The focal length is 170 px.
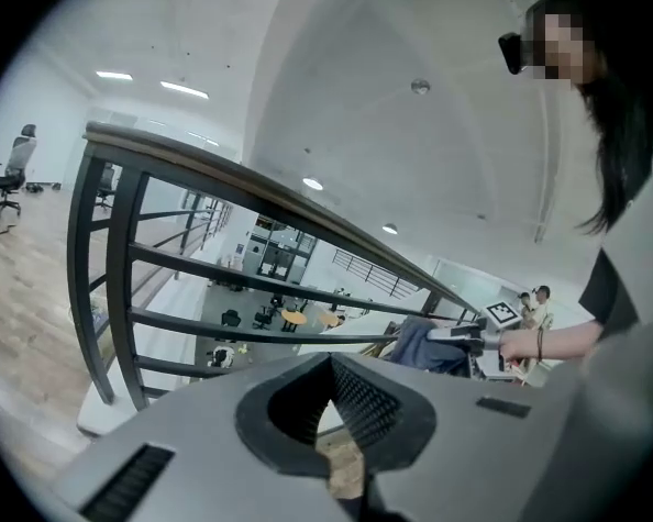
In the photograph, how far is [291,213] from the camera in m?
0.416

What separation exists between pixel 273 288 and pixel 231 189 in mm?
284

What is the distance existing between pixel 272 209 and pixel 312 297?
306 millimetres

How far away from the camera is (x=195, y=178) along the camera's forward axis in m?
0.287

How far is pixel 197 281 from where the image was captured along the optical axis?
1527 mm

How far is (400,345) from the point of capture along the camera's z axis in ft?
1.013

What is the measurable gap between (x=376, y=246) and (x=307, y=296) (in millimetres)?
300

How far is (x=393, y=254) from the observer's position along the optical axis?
2.110ft

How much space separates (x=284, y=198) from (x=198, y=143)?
5.605 m

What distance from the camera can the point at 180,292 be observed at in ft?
4.000

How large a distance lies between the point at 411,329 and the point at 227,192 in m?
0.506

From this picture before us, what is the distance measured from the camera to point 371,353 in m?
3.630

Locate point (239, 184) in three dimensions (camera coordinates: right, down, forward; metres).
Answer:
(-0.194, -0.173, 0.330)

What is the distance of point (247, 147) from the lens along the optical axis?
2.977m

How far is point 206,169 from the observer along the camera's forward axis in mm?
286

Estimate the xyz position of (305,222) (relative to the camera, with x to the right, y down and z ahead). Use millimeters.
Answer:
(-57, -103, 439)

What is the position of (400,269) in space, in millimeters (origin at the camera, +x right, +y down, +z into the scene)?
(337, 38, 718)

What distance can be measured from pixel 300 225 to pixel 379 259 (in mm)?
346
